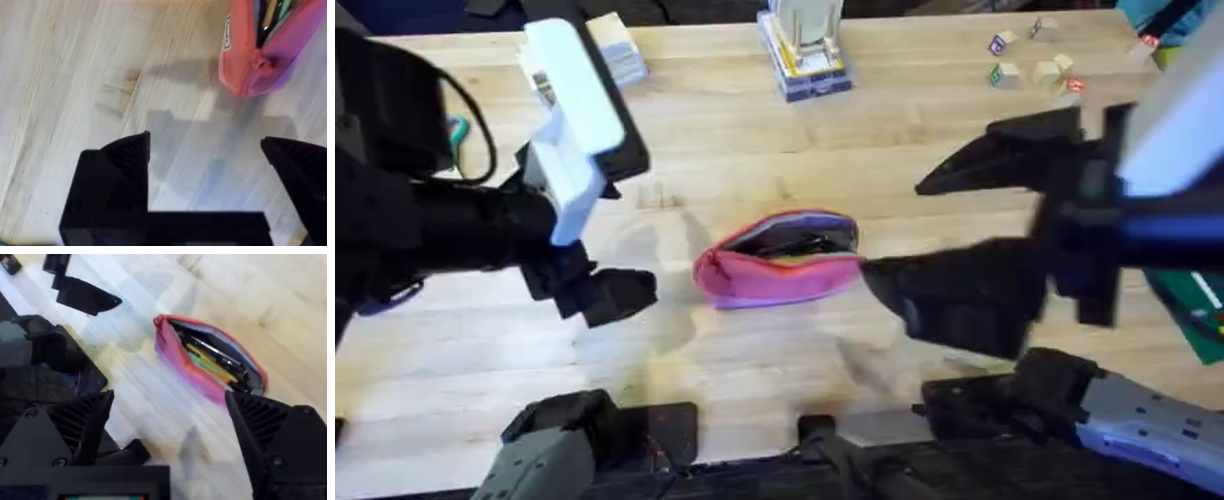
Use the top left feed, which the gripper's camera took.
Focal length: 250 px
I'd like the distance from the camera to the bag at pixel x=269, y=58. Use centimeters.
23.4 centimeters
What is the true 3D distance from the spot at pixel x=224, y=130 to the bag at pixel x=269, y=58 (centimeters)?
12.2 centimeters
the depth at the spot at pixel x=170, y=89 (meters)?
0.338 meters
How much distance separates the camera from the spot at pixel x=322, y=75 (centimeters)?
30.8 centimeters
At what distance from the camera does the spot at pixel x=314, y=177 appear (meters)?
0.157 meters
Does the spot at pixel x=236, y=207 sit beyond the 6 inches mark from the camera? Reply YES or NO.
YES
